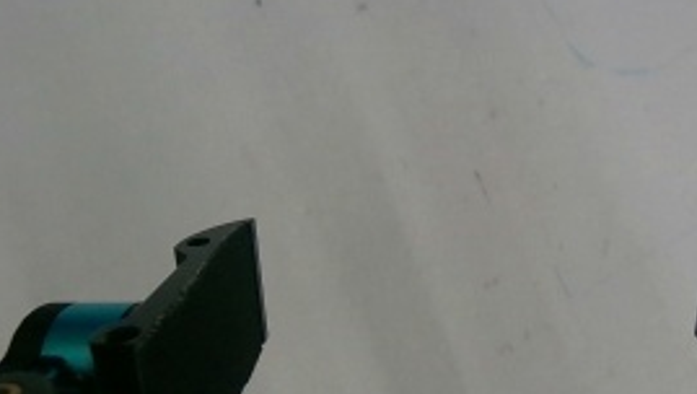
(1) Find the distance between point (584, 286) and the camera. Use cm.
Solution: roughly 23.0 cm
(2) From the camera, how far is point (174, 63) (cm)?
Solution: roughly 23.5 cm
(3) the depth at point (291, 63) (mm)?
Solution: roughly 237 mm
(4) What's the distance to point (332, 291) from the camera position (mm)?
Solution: roughly 226 mm
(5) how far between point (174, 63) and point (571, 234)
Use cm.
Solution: roughly 17.8 cm
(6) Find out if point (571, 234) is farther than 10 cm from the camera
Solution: yes
